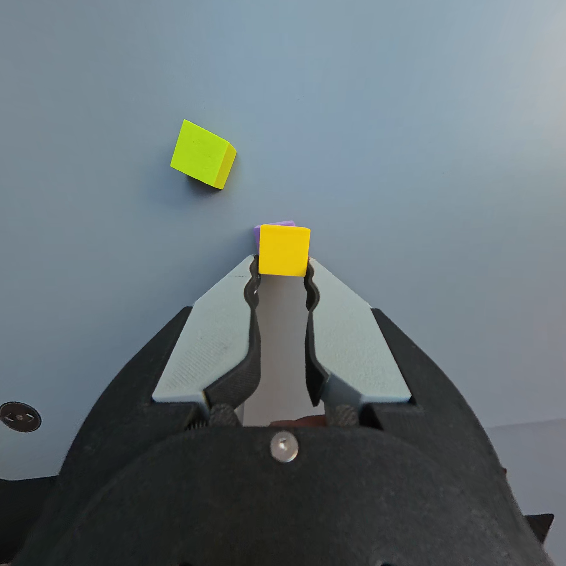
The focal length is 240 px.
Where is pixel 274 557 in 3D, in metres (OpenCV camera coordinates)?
(-0.001, 0.043, 0.037)

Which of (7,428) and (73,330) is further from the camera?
(7,428)

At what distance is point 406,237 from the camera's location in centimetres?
17.4

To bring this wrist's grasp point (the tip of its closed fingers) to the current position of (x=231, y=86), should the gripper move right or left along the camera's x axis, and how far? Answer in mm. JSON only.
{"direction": "left", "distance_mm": 30}

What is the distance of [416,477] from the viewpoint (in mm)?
45

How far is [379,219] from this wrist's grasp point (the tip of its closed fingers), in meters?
0.078

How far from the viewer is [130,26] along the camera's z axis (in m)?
0.133

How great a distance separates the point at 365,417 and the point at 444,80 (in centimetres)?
19.4

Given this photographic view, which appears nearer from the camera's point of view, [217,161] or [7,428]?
[217,161]

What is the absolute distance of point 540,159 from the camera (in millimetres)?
159

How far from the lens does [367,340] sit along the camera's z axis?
8.0 cm

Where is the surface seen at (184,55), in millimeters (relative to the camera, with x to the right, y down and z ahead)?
(-57, -132, 138)

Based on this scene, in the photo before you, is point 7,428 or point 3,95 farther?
point 7,428

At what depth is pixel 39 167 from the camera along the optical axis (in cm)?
15.3

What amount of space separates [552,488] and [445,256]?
1.520ft

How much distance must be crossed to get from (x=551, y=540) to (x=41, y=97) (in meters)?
0.848

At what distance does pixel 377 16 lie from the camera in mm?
134

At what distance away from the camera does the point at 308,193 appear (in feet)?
0.534

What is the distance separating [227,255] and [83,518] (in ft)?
0.484

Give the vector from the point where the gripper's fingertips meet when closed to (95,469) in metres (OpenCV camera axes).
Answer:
(-0.038, 0.053, -0.103)

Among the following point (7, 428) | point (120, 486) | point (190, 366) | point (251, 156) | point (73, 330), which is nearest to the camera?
point (120, 486)

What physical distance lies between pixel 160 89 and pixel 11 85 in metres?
0.087

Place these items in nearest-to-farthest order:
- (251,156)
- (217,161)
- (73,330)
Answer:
(217,161), (251,156), (73,330)

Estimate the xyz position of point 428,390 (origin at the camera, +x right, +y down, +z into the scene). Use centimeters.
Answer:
(4.0, 2.9, 6.5)

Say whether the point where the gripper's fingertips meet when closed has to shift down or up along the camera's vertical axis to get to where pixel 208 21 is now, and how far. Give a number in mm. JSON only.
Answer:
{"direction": "up", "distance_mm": 133}

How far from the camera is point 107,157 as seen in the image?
15.3 centimetres

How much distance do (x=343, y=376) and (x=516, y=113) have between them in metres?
0.204
